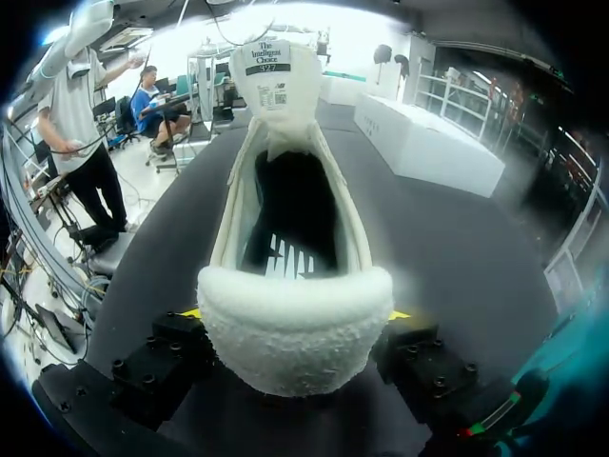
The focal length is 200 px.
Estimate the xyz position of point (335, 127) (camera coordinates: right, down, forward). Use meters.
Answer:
(0.100, -0.278, 0.489)

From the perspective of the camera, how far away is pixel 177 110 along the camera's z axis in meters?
1.679

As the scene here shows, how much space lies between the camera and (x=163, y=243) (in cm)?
18.3

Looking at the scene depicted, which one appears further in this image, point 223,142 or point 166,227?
point 223,142

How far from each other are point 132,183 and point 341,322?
2564 millimetres

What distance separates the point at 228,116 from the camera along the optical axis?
1.970 meters

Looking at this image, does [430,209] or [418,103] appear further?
[418,103]

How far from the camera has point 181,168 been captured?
1.708 metres

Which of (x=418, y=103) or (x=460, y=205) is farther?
(x=418, y=103)

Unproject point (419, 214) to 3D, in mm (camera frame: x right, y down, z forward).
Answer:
(164, -20, 237)

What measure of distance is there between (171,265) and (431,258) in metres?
0.269

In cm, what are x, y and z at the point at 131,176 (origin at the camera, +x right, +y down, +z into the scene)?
(-205.9, -65.5, 178.5)

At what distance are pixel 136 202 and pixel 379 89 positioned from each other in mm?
2091

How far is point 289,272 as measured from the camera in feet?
0.396

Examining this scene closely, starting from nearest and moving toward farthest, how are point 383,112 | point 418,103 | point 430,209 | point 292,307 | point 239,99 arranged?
point 292,307 → point 430,209 → point 383,112 → point 239,99 → point 418,103

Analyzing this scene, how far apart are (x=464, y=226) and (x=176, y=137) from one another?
242.8cm

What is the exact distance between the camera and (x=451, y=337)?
120 millimetres

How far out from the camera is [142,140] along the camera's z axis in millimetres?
2777

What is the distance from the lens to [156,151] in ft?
6.206

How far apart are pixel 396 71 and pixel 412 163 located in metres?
4.661

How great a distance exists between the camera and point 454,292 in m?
0.153

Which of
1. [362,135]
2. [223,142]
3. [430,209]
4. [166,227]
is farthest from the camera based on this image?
[362,135]

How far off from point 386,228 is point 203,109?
6.991 ft
